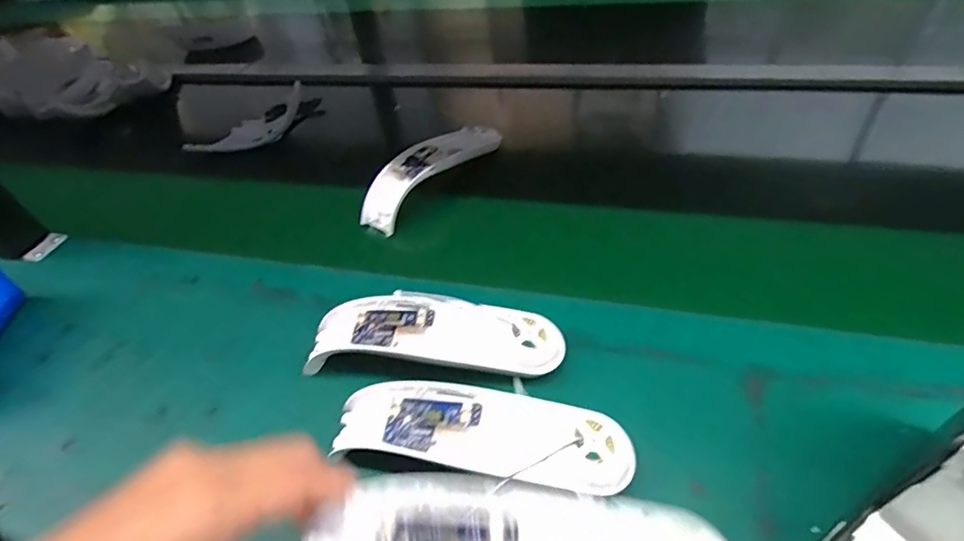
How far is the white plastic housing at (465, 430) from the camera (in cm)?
31.6
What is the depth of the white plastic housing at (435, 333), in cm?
37.8
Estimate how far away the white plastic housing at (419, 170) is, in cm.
56.1
